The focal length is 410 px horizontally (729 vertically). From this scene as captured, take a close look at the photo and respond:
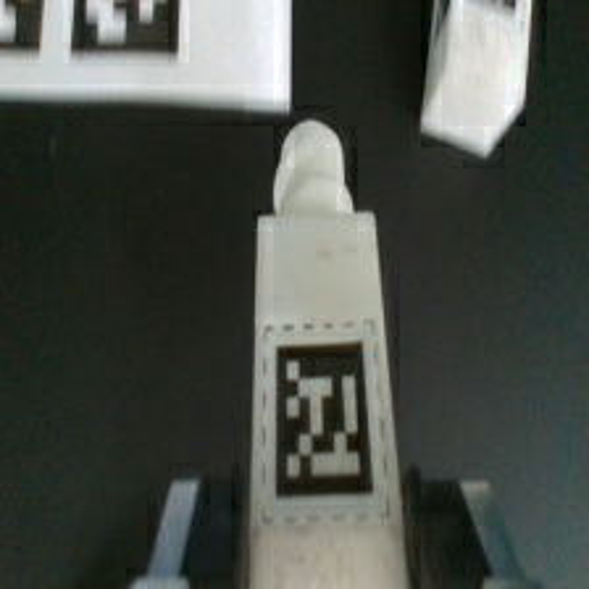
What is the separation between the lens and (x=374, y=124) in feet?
0.611

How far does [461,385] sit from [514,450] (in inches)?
1.01

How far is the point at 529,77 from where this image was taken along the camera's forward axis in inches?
7.54

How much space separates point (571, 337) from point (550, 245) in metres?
0.024

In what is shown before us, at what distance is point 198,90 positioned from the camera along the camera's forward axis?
184 millimetres

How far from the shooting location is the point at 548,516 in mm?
171

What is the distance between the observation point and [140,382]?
170 millimetres

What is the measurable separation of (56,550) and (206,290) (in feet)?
0.266

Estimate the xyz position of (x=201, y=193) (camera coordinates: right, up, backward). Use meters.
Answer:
(-0.042, 0.023, -0.179)

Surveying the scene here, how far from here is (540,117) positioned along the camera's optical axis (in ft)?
0.621

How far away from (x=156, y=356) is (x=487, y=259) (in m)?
0.143

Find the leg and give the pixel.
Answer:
[322, 316]

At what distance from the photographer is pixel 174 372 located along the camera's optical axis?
0.171 m

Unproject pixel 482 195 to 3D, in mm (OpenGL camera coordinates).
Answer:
(81, 23, -184)

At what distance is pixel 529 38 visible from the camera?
0.194m
